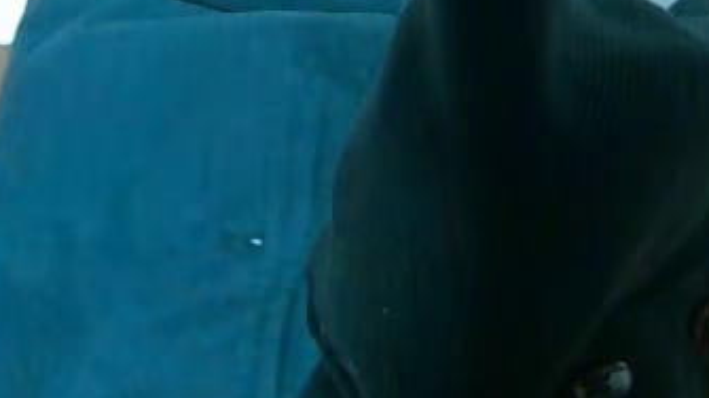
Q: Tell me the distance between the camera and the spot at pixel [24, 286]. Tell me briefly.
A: Close to 29.4 cm.
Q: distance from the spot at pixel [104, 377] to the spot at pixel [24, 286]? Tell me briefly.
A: Somewhere around 5.1 cm.
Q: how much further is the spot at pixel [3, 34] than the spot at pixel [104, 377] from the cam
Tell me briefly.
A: Just about 20.1 cm.
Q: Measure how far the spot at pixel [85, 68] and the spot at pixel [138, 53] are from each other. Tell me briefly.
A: approx 2.3 cm
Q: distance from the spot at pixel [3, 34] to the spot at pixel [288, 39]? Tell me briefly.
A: About 29.2 cm apart.
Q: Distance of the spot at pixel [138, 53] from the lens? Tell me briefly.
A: The depth is 29.6 cm.
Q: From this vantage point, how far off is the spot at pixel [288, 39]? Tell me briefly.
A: Maybe 28.3 cm.
